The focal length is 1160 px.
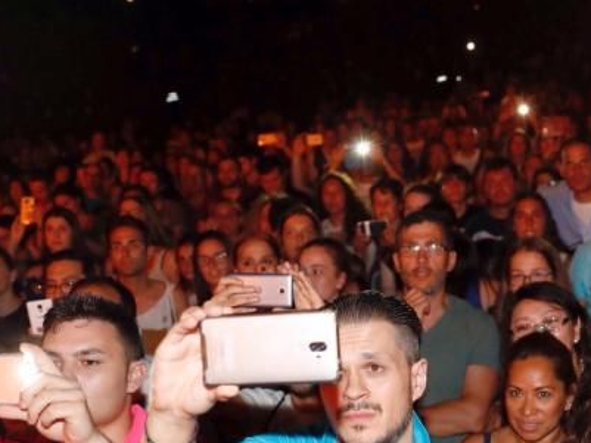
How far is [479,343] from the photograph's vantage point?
5595mm

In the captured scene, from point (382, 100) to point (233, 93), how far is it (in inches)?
127

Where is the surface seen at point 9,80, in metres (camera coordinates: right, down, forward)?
(-5.88, -2.90, 25.44)

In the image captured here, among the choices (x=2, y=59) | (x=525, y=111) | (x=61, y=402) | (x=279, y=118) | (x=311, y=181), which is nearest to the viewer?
(x=61, y=402)

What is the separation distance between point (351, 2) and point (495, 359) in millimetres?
23094

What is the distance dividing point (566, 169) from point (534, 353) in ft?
14.6

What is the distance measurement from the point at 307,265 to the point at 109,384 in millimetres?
2771

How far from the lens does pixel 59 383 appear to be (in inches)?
107

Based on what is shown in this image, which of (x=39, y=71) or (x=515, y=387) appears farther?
(x=39, y=71)

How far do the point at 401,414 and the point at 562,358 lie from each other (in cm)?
179

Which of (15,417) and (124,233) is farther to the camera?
(124,233)

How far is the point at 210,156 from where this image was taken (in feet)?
47.7

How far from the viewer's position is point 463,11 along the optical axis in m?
27.4

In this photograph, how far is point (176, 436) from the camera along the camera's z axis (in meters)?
2.47

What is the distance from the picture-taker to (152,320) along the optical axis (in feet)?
23.5

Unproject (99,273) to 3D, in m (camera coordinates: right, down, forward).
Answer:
(-1.29, 0.35, 7.93)

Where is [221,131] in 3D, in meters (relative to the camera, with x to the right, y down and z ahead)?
(-1.17, -1.45, 19.43)

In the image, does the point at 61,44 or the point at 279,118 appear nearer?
the point at 279,118

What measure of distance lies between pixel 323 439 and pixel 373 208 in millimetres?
6364

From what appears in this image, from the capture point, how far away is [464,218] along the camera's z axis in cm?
889

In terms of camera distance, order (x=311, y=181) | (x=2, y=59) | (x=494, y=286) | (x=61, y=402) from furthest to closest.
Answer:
1. (x=2, y=59)
2. (x=311, y=181)
3. (x=494, y=286)
4. (x=61, y=402)

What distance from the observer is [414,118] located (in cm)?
1776

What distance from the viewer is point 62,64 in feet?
85.6
